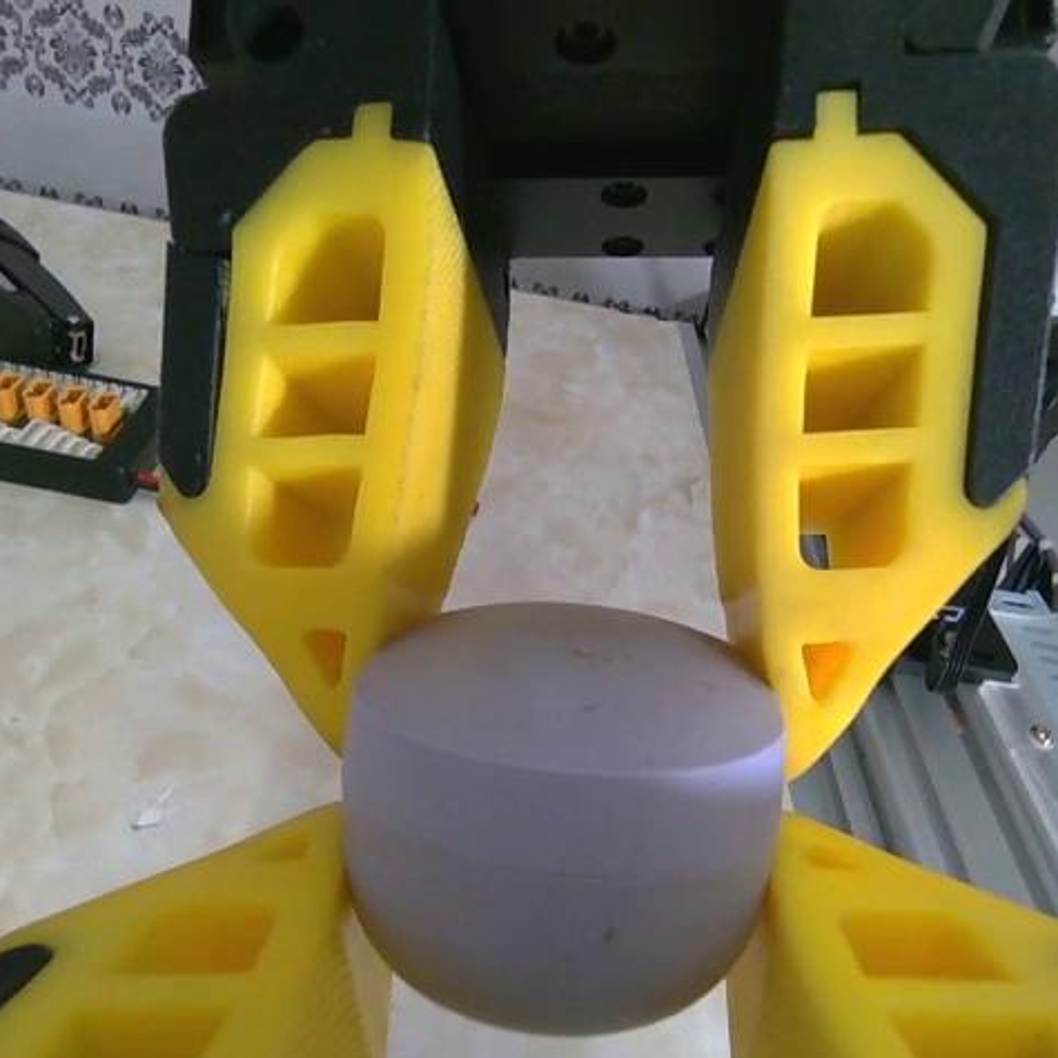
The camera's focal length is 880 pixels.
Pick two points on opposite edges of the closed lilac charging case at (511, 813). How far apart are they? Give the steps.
Actual size ≈ 3.6 cm
Opposite edges: (344, 795), (773, 842)
Apparent size = √((773 − 344)² + (842 − 795)²) = 432 px
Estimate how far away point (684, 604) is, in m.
0.392
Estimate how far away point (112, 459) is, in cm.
36.2
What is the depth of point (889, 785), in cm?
33.3
